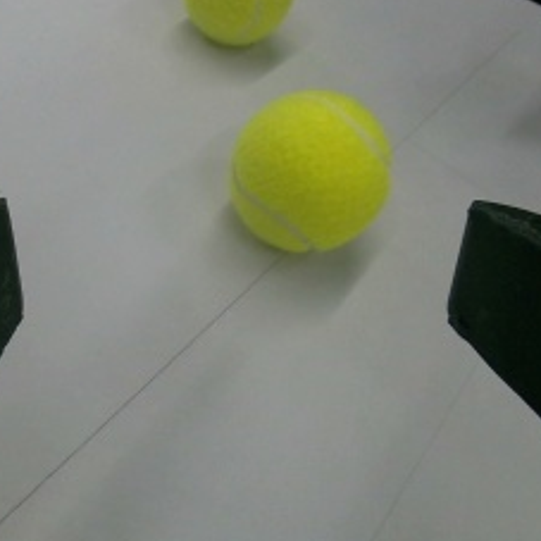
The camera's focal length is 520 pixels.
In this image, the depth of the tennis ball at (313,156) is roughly 18.8 cm.
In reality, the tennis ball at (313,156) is 6.0 cm wide.
